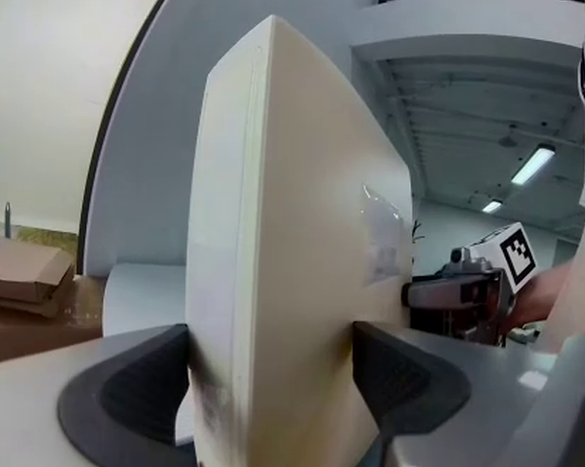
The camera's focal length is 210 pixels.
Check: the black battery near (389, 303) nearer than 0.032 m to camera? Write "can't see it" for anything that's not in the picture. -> can't see it
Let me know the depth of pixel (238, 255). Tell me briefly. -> Around 0.063 m.
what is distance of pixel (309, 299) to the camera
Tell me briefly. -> Its depth is about 0.074 m.
